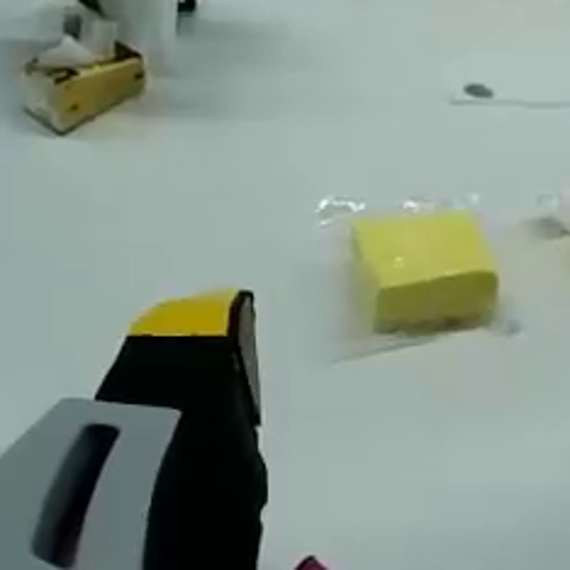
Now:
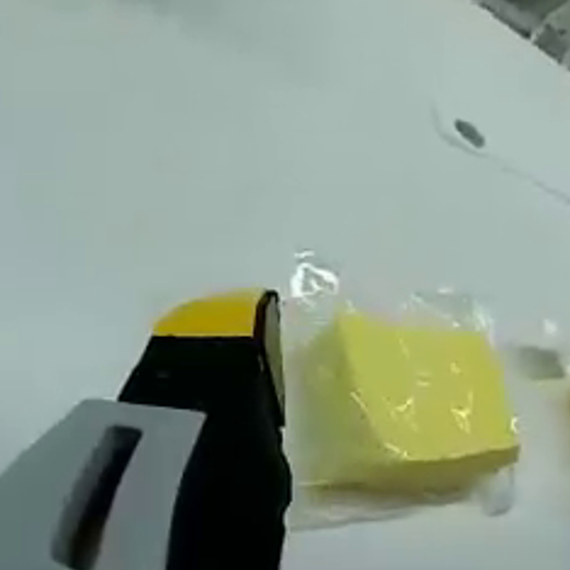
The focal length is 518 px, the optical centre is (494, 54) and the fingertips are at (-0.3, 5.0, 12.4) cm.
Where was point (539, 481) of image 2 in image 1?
[550, 306]
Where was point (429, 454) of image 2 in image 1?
[414, 279]
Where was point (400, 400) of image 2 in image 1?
[397, 256]
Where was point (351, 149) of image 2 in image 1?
[375, 139]
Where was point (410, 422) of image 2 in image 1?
[403, 266]
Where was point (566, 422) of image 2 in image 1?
out of view
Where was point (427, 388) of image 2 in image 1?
[418, 246]
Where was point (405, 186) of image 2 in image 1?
[420, 145]
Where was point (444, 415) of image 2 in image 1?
[427, 257]
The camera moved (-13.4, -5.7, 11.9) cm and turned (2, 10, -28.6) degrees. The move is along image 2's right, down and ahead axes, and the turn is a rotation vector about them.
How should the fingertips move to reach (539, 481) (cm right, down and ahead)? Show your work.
In image 1: (550, 306)
Lens distortion: too large to triangulate
Estimated depth ~ 21.2 cm
Right of the camera ~ 2.5 cm
Down from the camera ~ 23.5 cm
Offset = (right, down, depth) - fingertips = (2.5, 23.5, 21.2) - (-0.3, 5.0, 12.4) = (2.8, 18.5, 8.8) cm
Between the fingers? no
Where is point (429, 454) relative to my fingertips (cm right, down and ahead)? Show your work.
In image 1: (414, 279)
Lens distortion: too large to triangulate
Estimated depth ~ 15.3 cm
Right of the camera ~ -2.5 cm
Down from the camera ~ 15.3 cm
Offset = (right, down, depth) - fingertips = (-2.5, 15.3, 15.3) - (-0.3, 5.0, 12.4) = (-2.2, 10.3, 2.9) cm
Between the fingers? no
